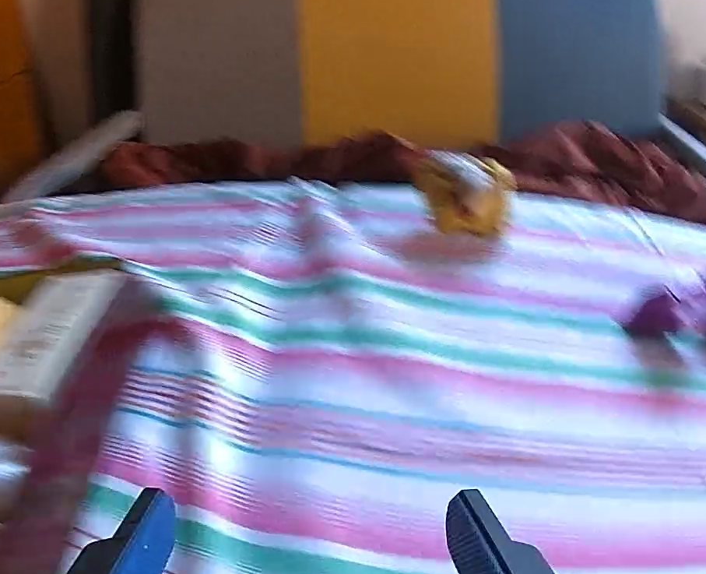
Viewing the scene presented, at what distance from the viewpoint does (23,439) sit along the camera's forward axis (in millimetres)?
177

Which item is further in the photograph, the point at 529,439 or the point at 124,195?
the point at 124,195

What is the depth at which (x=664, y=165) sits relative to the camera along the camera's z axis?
1.982 ft

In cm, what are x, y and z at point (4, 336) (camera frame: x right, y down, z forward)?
(-18.4, 1.9, 20.4)

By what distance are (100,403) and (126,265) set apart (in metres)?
0.078

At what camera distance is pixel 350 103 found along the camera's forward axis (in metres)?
0.900

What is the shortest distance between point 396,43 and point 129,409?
0.843 metres

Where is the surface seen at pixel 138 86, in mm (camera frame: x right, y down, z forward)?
(-459, -469, 931)

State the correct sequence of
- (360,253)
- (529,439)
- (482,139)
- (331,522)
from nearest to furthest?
1. (331,522)
2. (529,439)
3. (360,253)
4. (482,139)

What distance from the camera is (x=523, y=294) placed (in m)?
0.309

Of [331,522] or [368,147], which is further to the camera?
[368,147]

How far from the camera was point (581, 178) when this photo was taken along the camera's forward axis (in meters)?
0.524

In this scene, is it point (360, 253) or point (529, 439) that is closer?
point (529, 439)

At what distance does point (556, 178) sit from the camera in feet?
1.745

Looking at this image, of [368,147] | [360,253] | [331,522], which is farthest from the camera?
[368,147]

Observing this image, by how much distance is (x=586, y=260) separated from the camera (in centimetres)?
34.9

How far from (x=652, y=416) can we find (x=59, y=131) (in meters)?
1.598

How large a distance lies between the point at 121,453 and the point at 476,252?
0.273 m

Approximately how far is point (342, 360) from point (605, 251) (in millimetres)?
254

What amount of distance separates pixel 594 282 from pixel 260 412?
0.256m

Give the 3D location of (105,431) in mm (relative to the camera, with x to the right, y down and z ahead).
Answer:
(-126, 71, 211)

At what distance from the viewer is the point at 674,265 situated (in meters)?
0.351

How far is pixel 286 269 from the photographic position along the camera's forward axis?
13.17 inches
